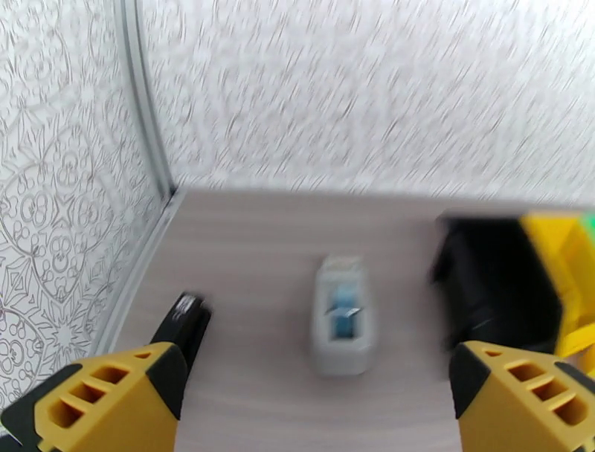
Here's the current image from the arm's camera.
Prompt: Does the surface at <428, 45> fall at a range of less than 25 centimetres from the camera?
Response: No.

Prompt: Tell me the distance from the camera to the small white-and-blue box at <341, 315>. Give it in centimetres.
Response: ~26.2 centimetres.

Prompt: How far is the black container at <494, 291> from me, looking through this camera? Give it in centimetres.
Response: ~33.2 centimetres.

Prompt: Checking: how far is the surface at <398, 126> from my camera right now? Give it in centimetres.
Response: ~43.7 centimetres.

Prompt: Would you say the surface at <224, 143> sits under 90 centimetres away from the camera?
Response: Yes.

